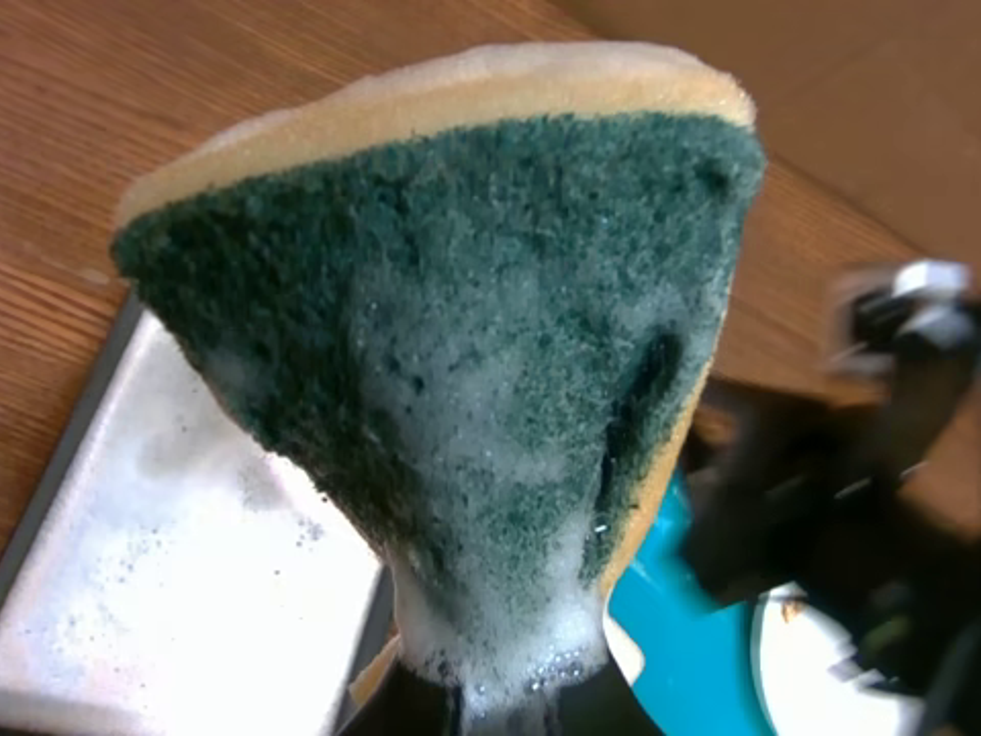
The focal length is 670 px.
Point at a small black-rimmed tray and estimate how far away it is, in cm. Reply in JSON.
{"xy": [182, 612], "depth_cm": 34.2}
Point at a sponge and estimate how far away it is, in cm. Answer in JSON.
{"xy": [428, 258], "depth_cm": 5.8}
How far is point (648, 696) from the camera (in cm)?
45.4
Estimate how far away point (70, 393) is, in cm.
35.2
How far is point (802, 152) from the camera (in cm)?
60.7
